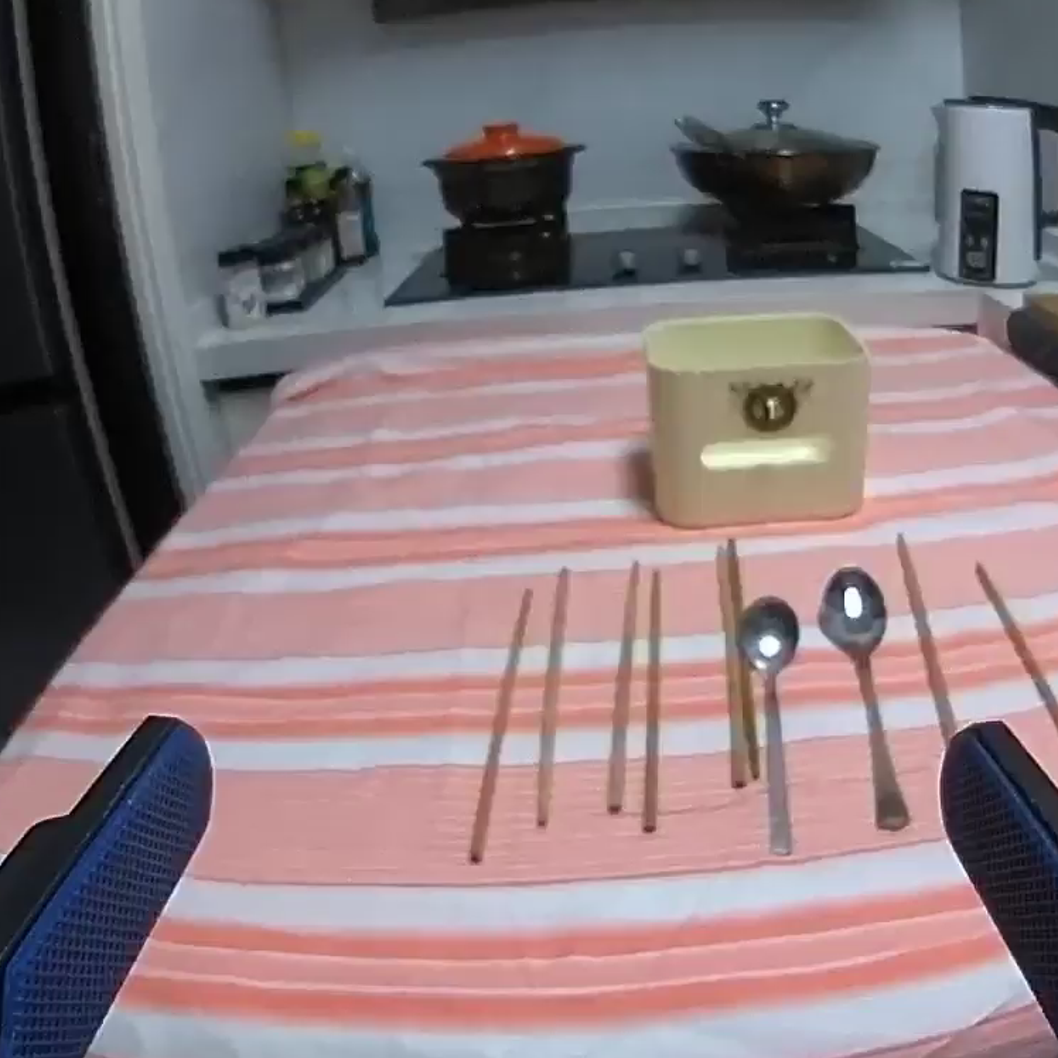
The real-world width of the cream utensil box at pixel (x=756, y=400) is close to one hundred fifty-eight millimetres.
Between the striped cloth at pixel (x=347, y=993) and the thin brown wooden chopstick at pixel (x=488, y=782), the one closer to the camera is the striped cloth.
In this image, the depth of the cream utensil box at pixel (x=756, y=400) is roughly six hundred one millimetres.
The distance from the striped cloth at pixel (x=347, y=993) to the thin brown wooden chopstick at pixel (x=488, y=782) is one hundred thirty-nine millimetres.
